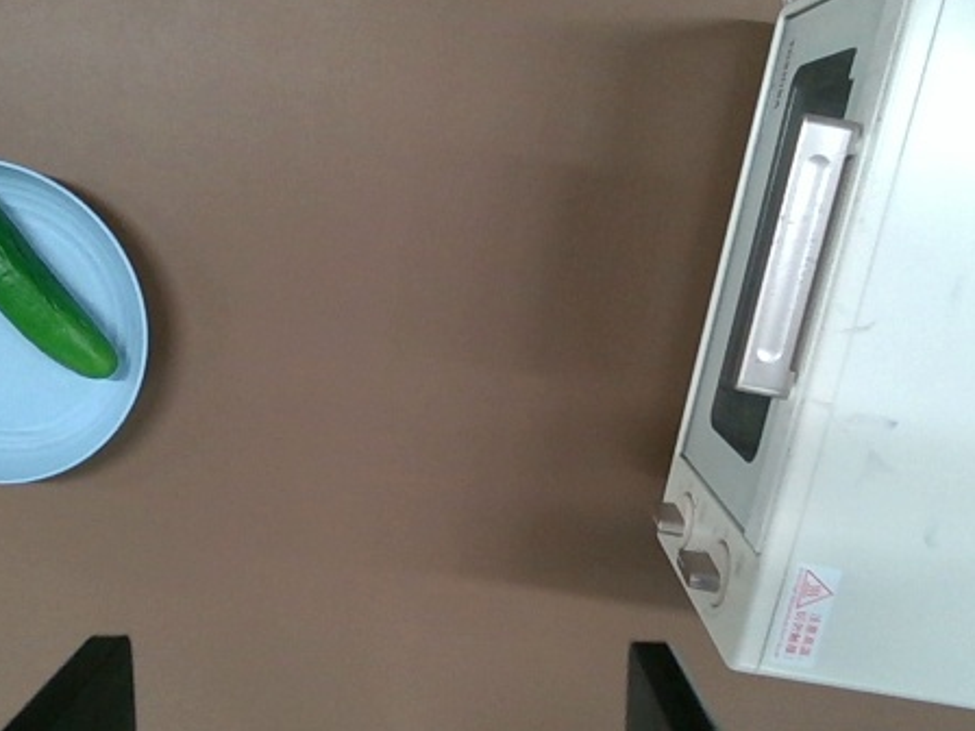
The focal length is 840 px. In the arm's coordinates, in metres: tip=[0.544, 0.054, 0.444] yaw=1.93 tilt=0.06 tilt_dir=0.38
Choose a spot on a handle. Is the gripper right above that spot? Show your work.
Handle: at (823, 140)
Going straight down, the gripper lands at: (437, 310)
Error right in the image ~ 0.186 m
Error up in the image ~ 0.102 m
Image right, in the arm's axes = (cos(yaw), sin(yaw)) = (cos(1.93), sin(1.93)) = (-0.352, 0.936)
Image up, in the arm's axes = (-sin(yaw), cos(yaw)) = (-0.936, -0.352)
Move = error right * image right + error up * image up = 0.186 * (-0.352, 0.936) + 0.102 * (-0.936, -0.352) = (-0.161, 0.138) m
New position = tip + move = (0.544, 0.054) + (-0.161, 0.138) = (0.383, 0.192) m
Length of the move = sqrt((-0.161)**2 + 0.138**2) = 0.212 m
Lined up (within 0.02 m)? 0.212 >= 0.02, so no
